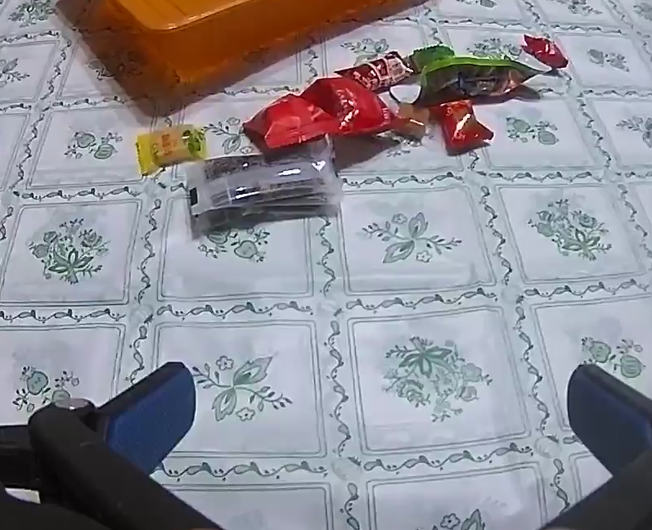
> Who is nearer to the camera, the surface at [263, 42] or the surface at [407, 368]?
surface at [407, 368]
> If I'm looking through this camera, how far away is the surface at [206, 22], in inches? Digits only.
14.7
> Q: distance between the surface at [407, 368] and the surface at [534, 189], in inches? Digits only.
5.9
> Give me the range from the camera to the surface at [204, 21]. I need it in inches. Digits only.
14.0
